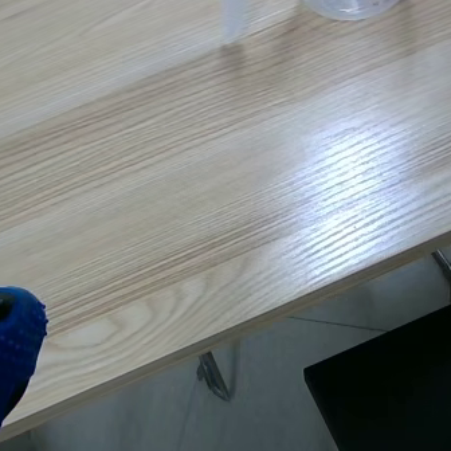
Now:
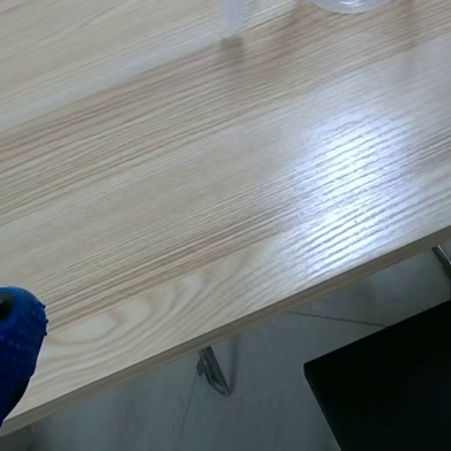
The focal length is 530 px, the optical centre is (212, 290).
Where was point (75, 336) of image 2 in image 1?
[76, 341]
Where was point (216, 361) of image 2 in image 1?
[217, 367]
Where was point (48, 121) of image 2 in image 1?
[50, 127]
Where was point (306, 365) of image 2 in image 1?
[306, 370]
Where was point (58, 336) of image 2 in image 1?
[59, 341]
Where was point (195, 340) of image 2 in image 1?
[195, 345]
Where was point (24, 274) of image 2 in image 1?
[25, 280]
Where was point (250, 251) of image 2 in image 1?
[250, 257]
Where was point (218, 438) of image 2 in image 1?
[218, 443]
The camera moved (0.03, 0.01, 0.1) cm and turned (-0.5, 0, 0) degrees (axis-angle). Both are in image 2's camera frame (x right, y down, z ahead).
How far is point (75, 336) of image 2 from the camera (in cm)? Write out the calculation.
In image 1: (76, 341)
Lens distortion: small
Corrected for the turn = (76, 341) rotated by (0.5, 0, 0) degrees = (76, 336)
Parallax in x = 76 - 75 = 1 px, too small to triangulate
Estimated depth: about 28.0 cm
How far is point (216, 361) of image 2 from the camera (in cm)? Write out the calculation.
In image 1: (217, 367)
Lens distortion: small
Corrected for the turn = (217, 367) rotated by (0.5, 0, 0) degrees = (217, 362)
Parallax in x = 217 - 216 = 1 px, too small to triangulate
Estimated depth: about 101.1 cm
